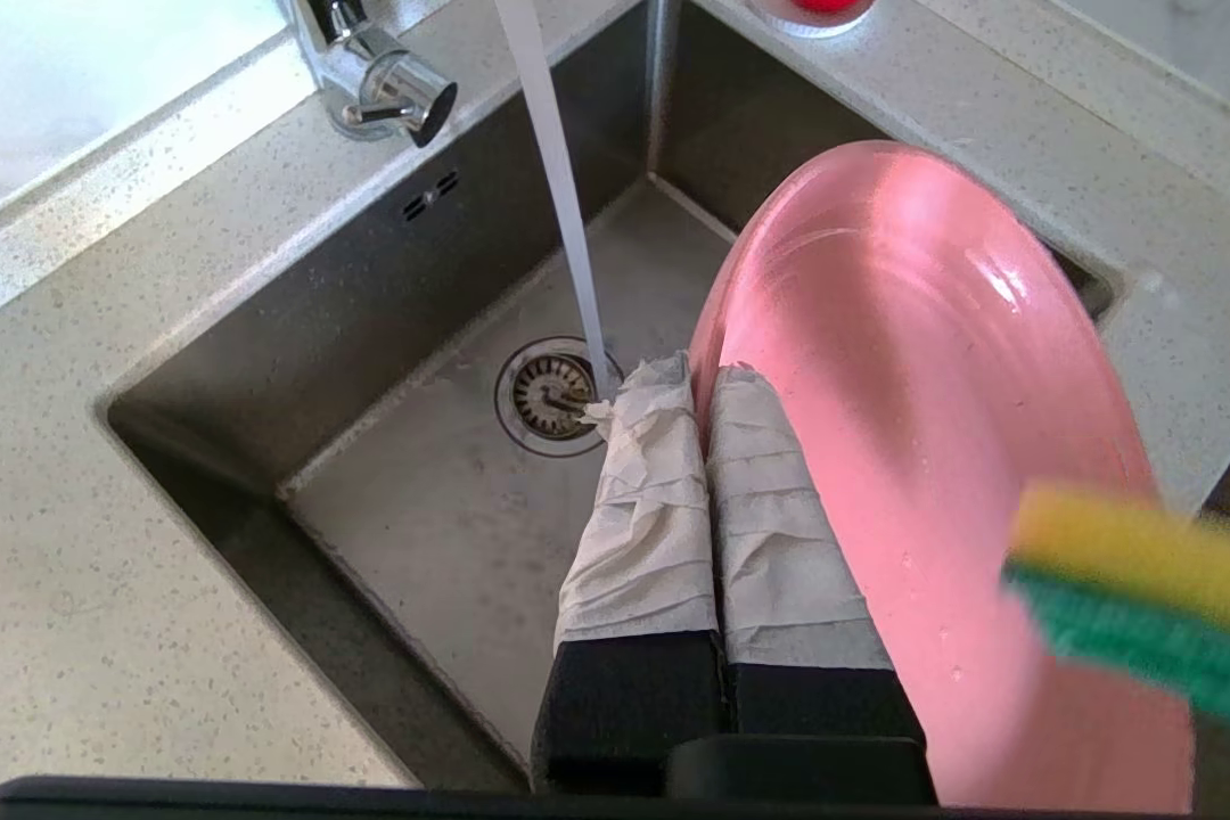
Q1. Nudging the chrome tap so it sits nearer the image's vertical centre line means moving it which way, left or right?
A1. right

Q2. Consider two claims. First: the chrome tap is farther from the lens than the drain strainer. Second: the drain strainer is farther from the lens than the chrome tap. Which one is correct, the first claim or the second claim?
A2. the second claim

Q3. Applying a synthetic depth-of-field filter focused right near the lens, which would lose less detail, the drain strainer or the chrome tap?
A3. the chrome tap

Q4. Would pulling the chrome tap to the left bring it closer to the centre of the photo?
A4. no

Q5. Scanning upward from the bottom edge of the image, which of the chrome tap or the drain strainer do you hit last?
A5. the chrome tap

